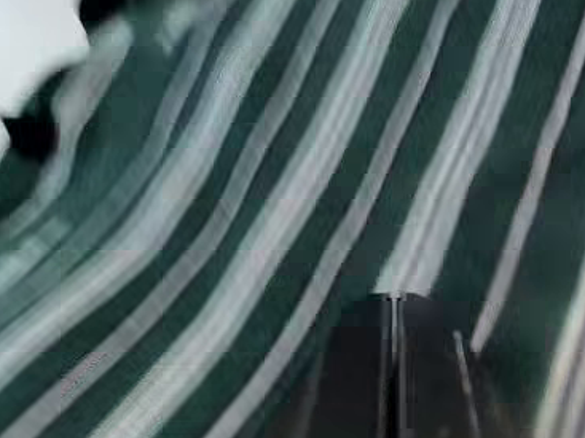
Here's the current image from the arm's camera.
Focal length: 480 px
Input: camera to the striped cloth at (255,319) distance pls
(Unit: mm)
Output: about 128 mm
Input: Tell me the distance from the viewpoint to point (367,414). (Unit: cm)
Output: about 6.0 cm
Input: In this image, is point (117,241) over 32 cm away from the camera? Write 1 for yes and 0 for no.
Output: 0
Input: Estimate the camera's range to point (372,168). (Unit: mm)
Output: about 140 mm
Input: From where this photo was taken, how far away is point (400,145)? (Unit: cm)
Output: about 13.9 cm
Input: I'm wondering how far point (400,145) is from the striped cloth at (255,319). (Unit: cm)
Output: about 6.4 cm
